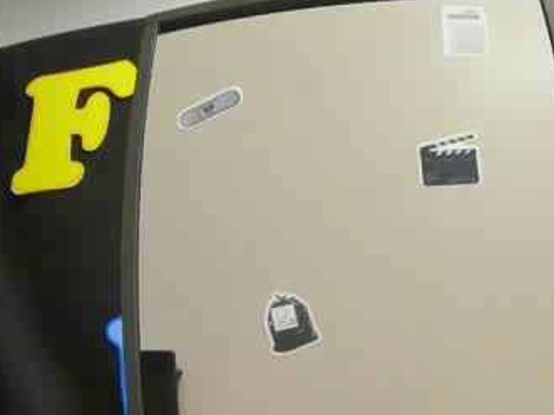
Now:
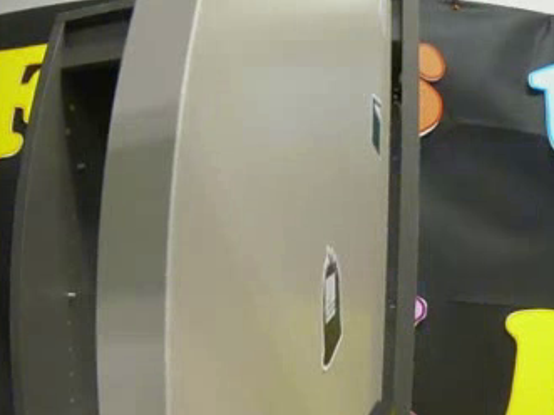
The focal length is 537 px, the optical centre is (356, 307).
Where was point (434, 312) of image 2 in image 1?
hidden
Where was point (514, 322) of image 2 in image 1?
out of view
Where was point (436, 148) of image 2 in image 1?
hidden
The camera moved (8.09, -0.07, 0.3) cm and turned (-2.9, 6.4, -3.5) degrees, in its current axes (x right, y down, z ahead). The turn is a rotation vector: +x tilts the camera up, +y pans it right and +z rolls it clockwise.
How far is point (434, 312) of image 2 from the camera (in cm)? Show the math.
In image 1: hidden, so can't triangulate
Depth by eye ≈ 94.5 cm
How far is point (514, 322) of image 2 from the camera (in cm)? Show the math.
In image 1: out of view, so can't triangulate
Depth by eye ≈ 95.2 cm
